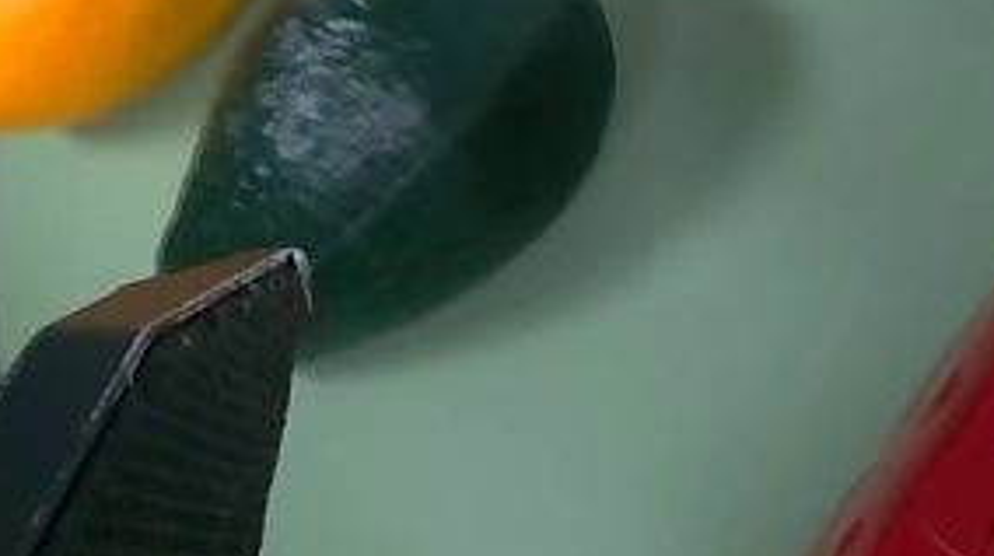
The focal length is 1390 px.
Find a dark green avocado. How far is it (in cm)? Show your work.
Position in the image: (411, 120)
Edge pixels: (254, 42), (550, 222)
Size in the image = √((550 − 254)² + (222 − 42)²) = 346 px
Actual size ≈ 5.3 cm
Distance from the camera = focal length × actual size ÷ size in the image = 1390 × 5.3 ÷ 346 = 21.3 cm
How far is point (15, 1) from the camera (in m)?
0.24
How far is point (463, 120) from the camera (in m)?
0.20
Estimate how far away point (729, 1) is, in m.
0.24
